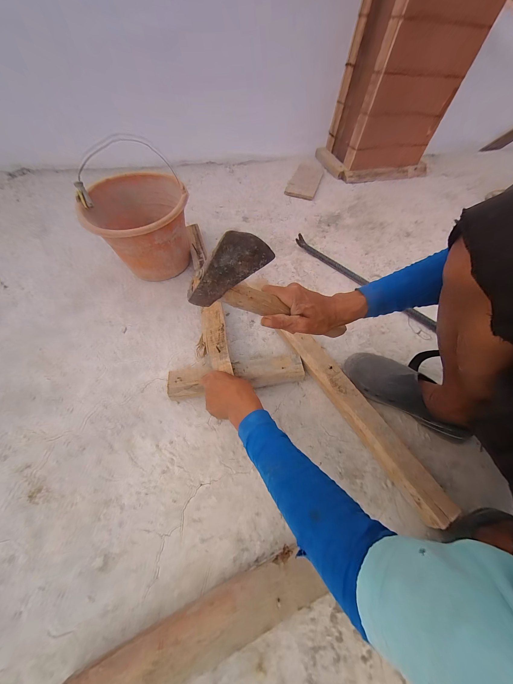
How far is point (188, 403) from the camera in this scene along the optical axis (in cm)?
48.1

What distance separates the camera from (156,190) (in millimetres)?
642

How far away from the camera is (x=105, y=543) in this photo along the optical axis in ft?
1.190

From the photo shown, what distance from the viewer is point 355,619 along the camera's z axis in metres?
0.185

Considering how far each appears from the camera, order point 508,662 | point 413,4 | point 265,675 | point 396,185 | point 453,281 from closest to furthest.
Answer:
point 508,662 → point 453,281 → point 265,675 → point 413,4 → point 396,185

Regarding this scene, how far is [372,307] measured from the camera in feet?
1.114

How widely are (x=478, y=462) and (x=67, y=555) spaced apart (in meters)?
0.756

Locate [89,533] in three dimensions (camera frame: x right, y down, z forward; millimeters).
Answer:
(-280, 321, 367)

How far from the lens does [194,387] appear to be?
0.470 m

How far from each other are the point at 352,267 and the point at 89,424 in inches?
33.00

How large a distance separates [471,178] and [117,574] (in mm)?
2022

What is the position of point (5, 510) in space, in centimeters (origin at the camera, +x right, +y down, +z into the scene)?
(-42.7, 28.6, 37.3)

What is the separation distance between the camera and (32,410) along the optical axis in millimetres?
458

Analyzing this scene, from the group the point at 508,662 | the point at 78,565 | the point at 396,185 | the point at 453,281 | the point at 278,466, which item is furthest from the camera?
the point at 396,185

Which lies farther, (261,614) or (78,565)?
(78,565)

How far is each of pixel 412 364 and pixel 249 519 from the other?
19.35 inches

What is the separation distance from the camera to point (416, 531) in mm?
378

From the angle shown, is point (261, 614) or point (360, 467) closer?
point (261, 614)

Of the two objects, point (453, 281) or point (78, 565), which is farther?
point (78, 565)

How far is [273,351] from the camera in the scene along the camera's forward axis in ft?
1.825

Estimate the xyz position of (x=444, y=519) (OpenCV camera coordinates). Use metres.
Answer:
(0.309, 0.292, 0.359)

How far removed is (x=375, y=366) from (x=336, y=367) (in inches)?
3.50

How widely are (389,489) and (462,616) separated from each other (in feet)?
1.050
